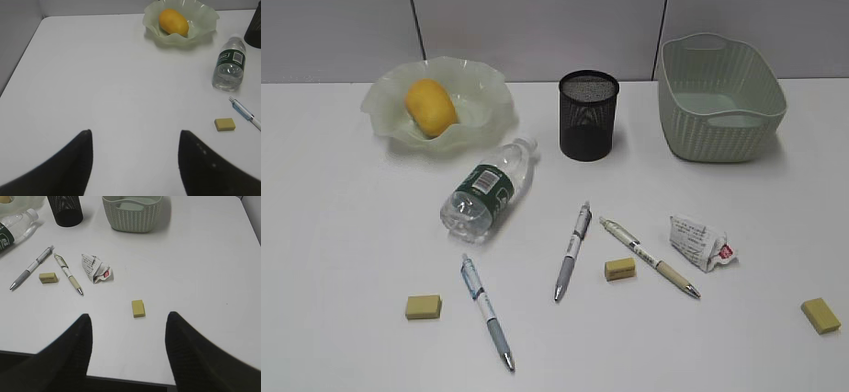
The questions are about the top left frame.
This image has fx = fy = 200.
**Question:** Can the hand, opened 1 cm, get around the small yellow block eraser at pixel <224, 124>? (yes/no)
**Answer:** no

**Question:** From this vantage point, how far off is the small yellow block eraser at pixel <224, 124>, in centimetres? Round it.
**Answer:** ~38 cm

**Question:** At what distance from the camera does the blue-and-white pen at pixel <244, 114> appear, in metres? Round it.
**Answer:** ~0.40 m

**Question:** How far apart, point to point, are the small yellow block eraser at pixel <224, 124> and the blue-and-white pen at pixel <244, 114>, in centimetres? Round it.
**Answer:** ~6 cm

